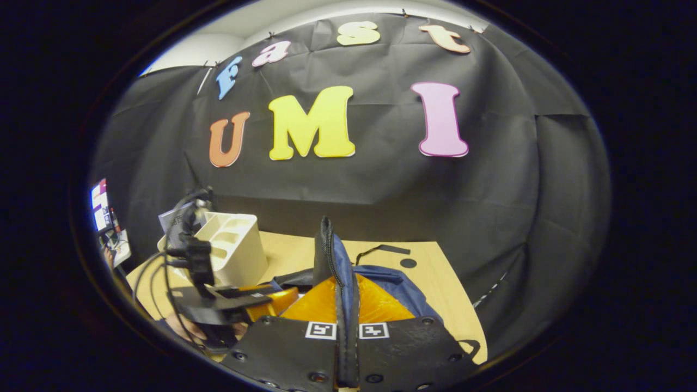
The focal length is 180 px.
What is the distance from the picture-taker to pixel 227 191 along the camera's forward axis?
772mm

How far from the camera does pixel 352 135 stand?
0.550m

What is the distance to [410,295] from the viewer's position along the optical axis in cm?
33.3

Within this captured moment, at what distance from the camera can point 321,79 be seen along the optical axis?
0.503m

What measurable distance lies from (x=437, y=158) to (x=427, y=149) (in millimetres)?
44

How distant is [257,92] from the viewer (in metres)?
0.585

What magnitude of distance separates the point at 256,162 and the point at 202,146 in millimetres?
542

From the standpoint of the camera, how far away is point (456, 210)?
545 millimetres

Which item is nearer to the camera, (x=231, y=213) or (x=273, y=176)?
(x=273, y=176)

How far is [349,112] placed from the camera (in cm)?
52.3

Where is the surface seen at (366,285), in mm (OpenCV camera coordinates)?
(16, 63, 124)

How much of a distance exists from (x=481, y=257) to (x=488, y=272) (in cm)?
11.6

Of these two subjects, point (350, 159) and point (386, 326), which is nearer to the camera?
point (386, 326)

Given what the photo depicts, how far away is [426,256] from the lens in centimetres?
56.8

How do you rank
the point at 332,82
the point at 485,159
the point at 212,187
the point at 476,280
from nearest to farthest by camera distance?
the point at 485,159 < the point at 332,82 < the point at 476,280 < the point at 212,187

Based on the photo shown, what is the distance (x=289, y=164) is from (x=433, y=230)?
2.043ft

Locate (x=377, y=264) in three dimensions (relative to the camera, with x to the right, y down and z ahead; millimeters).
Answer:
(104, 191, 552)
